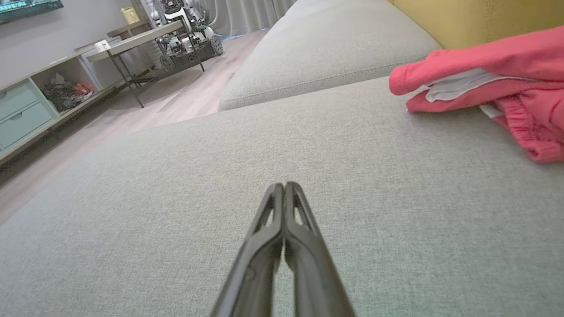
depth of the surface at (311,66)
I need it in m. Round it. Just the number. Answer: 0.7
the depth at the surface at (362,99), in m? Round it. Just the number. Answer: 0.4
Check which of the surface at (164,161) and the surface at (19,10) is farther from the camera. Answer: surface at (19,10)
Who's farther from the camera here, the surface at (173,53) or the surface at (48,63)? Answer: surface at (173,53)
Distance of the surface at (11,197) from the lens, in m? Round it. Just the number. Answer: 1.6
